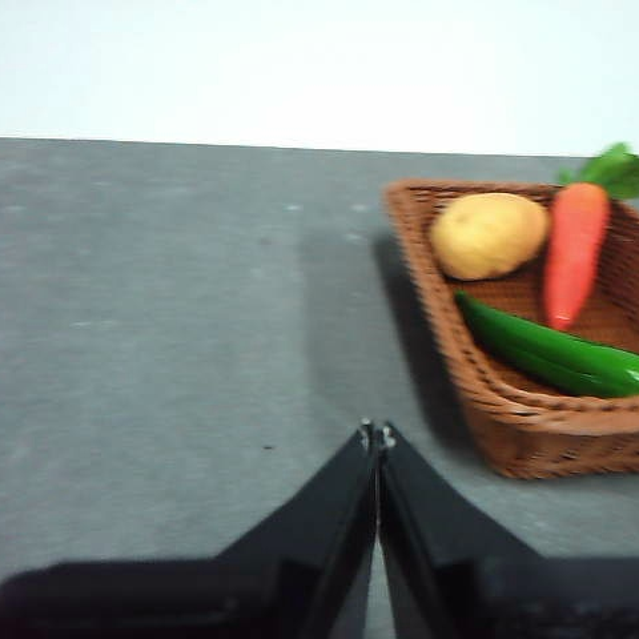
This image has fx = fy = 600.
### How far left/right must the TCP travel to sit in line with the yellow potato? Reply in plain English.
The horizontal offset in the image from the tool tip to the yellow potato is 0.077 m to the right.

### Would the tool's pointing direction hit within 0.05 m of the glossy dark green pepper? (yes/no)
No.

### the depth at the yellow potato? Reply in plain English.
The yellow potato lies at roughly 0.420 m from the camera.

